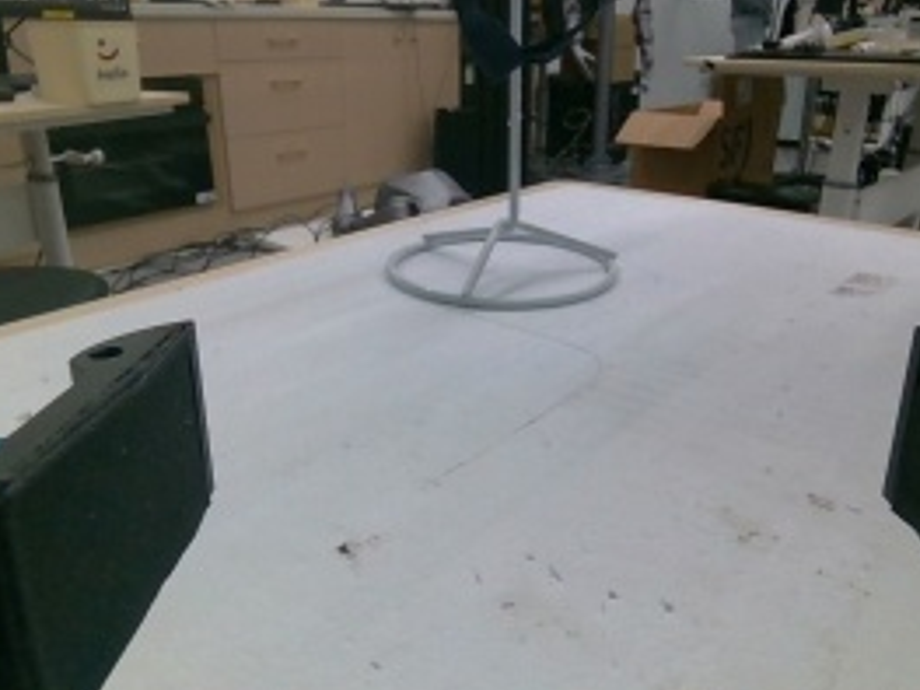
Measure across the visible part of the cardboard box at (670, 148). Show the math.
True span ≈ 27.4 cm
Endpoints: (631, 148), (722, 148)
Span in the image = 722 - 631 = 91 px
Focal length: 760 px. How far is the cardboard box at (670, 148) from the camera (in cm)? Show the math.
Distance from the camera = focal length × true span / span in the image = 760 × 27.4 / 91 = 228.8 cm
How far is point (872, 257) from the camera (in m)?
0.488
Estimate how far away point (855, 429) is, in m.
0.279
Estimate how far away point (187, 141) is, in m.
2.739
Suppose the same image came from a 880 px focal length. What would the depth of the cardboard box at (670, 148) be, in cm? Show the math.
Distance from the camera = focal length × true span / span in the image = 880 × 27.4 / 91 = 265.0 cm
